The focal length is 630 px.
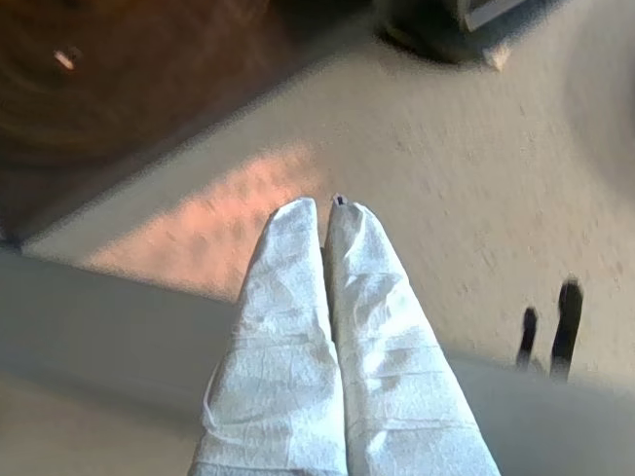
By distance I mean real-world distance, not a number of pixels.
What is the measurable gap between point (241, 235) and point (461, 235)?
0.479ft

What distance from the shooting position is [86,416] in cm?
43.1

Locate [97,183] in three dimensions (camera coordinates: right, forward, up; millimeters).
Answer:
(-159, 442, 39)

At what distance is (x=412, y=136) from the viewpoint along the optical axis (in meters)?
0.425

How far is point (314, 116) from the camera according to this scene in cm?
43.7

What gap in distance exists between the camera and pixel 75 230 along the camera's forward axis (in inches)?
18.02

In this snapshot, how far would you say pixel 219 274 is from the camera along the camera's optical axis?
43.3cm

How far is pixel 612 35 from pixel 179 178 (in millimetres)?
302

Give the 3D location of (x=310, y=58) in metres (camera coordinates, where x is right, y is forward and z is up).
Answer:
(-0.006, 0.439, 0.124)

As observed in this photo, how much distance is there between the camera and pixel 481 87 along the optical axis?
425mm

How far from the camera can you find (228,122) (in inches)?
17.63

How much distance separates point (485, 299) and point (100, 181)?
10.85 inches

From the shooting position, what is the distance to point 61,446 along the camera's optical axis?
0.433 meters

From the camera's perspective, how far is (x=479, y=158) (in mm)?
417

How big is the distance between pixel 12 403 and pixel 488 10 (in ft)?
1.411

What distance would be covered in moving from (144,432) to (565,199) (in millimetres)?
317

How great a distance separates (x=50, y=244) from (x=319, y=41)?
248 millimetres

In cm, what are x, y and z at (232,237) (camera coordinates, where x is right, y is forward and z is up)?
(-6.0, 43.4, 0.0)
